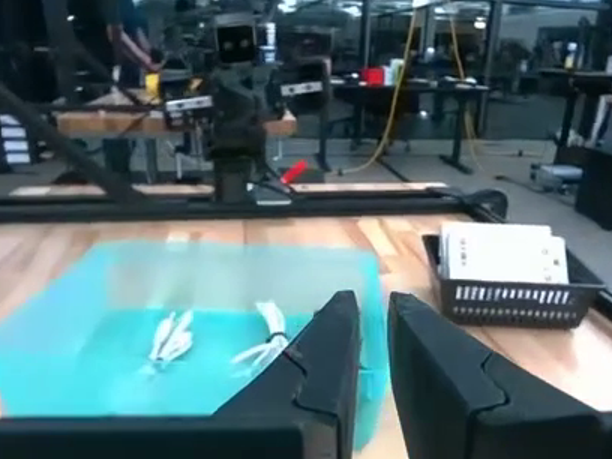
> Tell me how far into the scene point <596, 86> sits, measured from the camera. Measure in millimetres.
The distance from the camera to point <596, 86> is 3558mm.
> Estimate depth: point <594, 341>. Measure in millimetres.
From where the picture was taken, point <594, 341> is about 428mm away.
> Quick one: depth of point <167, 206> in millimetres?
Seen from the camera, point <167, 206> lies at a depth of 711mm.
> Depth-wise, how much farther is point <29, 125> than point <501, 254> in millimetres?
The depth of point <29, 125> exceeds that of point <501, 254> by 185mm.
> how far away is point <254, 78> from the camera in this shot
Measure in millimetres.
The depth of point <254, 78> is 515mm.
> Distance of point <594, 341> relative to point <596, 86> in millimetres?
In the real scene, point <596, 86> and point <594, 341> are separated by 3865mm, point to point.
